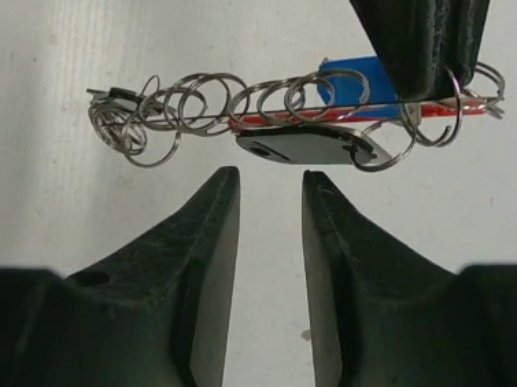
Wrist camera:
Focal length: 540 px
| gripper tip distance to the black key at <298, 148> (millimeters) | 12 |
